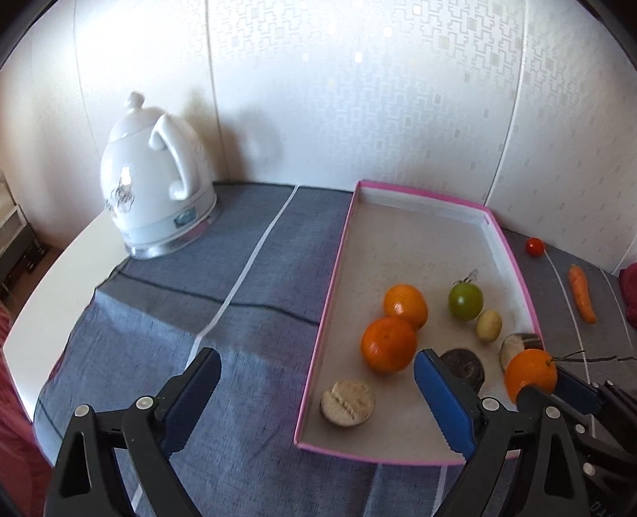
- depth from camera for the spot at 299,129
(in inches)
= 11.8
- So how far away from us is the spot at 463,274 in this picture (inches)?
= 9.2
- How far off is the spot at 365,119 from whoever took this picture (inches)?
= 10.6
